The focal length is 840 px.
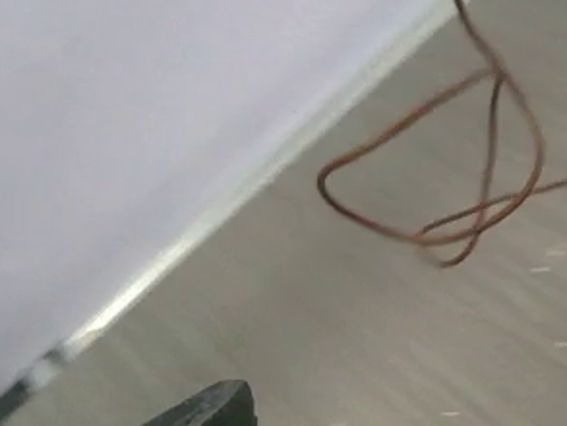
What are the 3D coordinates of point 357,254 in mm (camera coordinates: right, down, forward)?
(51, 28, 563)

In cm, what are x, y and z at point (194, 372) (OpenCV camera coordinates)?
(-5.6, 10.6, 57.0)

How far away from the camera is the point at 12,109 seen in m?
0.653

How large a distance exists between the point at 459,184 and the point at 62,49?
0.984 feet

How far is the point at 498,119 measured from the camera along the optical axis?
0.578 metres

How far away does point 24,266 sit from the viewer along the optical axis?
0.703 m

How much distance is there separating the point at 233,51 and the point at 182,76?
4.7 cm

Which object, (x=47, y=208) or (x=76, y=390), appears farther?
(x=47, y=208)

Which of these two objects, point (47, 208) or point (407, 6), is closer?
point (47, 208)

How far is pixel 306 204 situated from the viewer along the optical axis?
62.3cm

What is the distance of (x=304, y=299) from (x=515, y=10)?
285mm

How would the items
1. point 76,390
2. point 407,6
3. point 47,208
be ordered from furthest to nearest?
point 407,6, point 47,208, point 76,390

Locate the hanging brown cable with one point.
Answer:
[451,194]

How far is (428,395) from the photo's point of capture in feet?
1.514

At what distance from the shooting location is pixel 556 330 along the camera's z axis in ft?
1.460

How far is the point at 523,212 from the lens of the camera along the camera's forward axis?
51.2 centimetres

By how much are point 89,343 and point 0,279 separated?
99mm

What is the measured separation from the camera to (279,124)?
0.767 m
